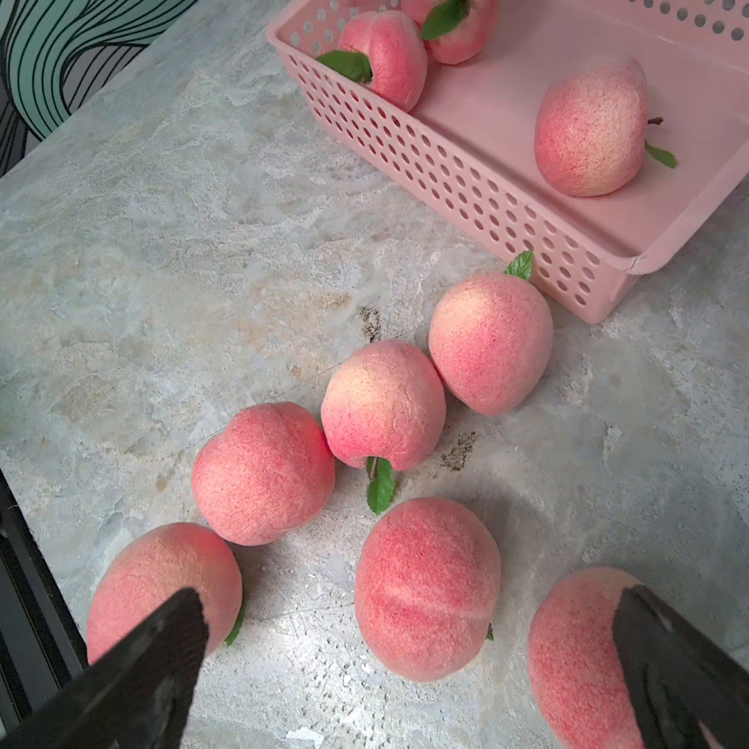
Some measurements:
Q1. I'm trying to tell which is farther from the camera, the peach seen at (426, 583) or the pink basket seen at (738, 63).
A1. The pink basket, by depth.

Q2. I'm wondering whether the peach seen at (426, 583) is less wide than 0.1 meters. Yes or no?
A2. yes

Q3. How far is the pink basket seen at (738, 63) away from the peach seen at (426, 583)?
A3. 16.5 inches

